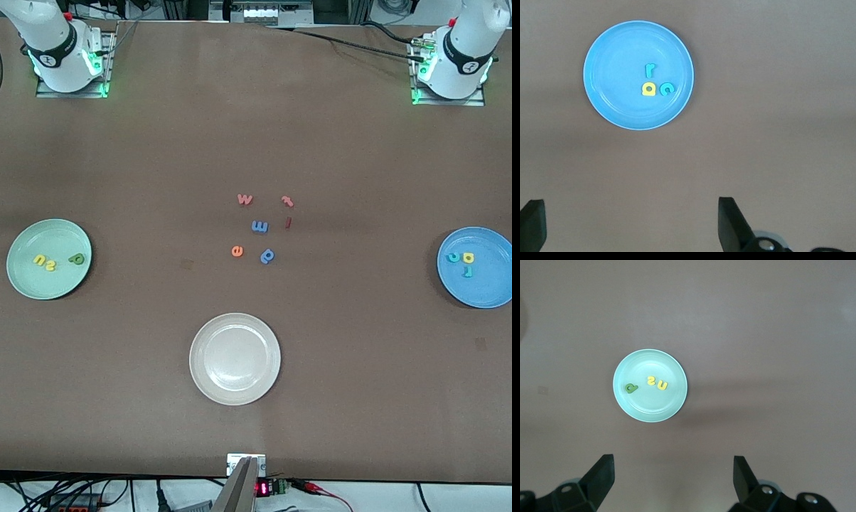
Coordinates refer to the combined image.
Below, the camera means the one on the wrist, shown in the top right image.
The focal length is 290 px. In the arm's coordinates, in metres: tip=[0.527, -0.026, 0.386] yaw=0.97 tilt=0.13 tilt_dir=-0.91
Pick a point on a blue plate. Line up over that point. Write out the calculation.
Blue plate: at (613, 72)
Going straight down, the gripper lands at: (655, 83)
Gap right in the picture ~ -0.077 m
Gap up in the picture ~ 0.021 m
Picture right, in the arm's axes = (cos(yaw), sin(yaw)) = (cos(0.97), sin(0.97)) = (0.565, 0.825)
Picture up, in the arm's axes = (-sin(yaw), cos(yaw)) = (-0.825, 0.565)
Move = gap right * picture right + gap up * picture up = -0.077 * (0.565, 0.825) + 0.021 * (-0.825, 0.565) = (-0.061, -0.052) m
Goal = tip + move = (0.527, -0.026) + (-0.061, -0.052) = (0.466, -0.078) m
Length of the move = sqrt((-0.061)**2 + (-0.052)**2) = 0.080 m
Lined up before the move (within 0.02 m)? 0.080 >= 0.02, so no
